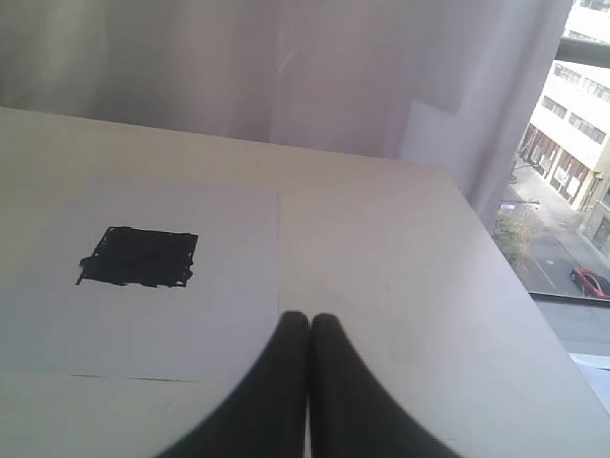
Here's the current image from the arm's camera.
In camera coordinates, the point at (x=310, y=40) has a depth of 742 millimeters.
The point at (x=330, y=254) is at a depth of 514 millimeters.
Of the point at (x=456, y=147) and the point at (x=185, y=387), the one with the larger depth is the point at (x=456, y=147).
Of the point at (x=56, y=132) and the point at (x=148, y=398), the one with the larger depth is the point at (x=56, y=132).
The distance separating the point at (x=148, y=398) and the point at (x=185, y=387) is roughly 25 millimeters.
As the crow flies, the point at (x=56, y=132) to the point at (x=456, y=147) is 625 millimeters.
